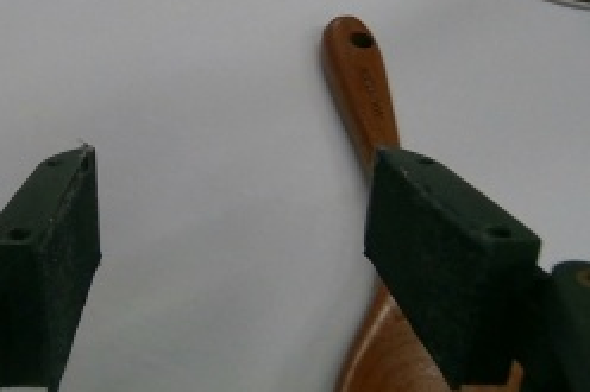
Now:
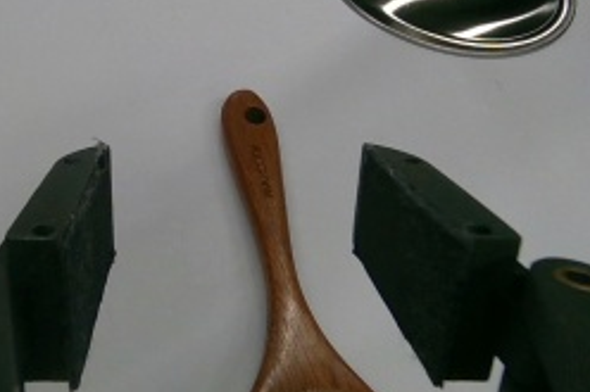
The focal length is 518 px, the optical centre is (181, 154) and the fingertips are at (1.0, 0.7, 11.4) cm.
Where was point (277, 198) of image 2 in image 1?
[388, 120]
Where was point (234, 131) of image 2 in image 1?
[339, 54]
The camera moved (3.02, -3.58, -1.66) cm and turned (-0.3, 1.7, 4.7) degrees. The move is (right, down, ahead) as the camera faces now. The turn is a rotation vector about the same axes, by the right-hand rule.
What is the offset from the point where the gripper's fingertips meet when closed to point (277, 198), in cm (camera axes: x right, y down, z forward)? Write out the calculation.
Match in image 1: (388, 120)
Lens distortion: small
With the camera's turn undone = (388, 120) rotated by (0.3, -1.7, -4.7) degrees = (367, 102)
Disparity in y = 102 − 198 = -96 px
Pixels from centre = 102 − 154 = -52 px
Depth = (focal length × move down − pixels from centre × move ahead) ÷ disparity = (518 × (-3.58) − (-52) × (-1.66)) ÷ (-96) = (-1854.44 − 86.32) ÷ (-96) = -1940.76 ÷ (-96) = 20.2 cm
Right of the camera = (x − centre x) × depth ÷ focal length = (277 − 181) × 20.2 ÷ 518 = 3.7 cm
Down from the camera = (y − centre y) × depth ÷ focal length = (198 − 154) × 20.2 ÷ 518 = 1.7 cm
From the fingertips = (right, down, depth) − fingertips = (3.7, 1.7, 20.2) − (1.0, 0.7, 11.4) = (2.7, 1.0, 8.8) cm
Between the fingers? no
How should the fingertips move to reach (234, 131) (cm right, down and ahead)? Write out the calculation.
Match in image 1: (339, 54)
Lens distortion: small
With the camera's turn undone = (339, 54) rotated by (0.3, -1.7, -4.7) degrees = (314, 40)
Disparity in y = 40 − 131 = -91 px
Pixels from centre = 40 − 154 = -114 px
Depth = (focal length × move down − pixels from centre × move ahead) ÷ disparity = (518 × (-3.58) − (-114) × (-1.66)) ÷ (-91) = (-1854.44 − 189.24) ÷ (-91) = -2043.68 ÷ (-91) = 22.5 cm
Right of the camera = (x − centre x) × depth ÷ focal length = (234 − 181) × 22.5 ÷ 518 = 2.3 cm
Down from the camera = (y − centre y) × depth ÷ focal length = (131 − 154) × 22.5 ÷ 518 = -1.0 cm
From the fingertips = (right, down, depth) − fingertips = (2.3, -1.0, 22.5) − (1.0, 0.7, 11.4) = (1.3, -1.7, 11.1) cm
Between the fingers? no
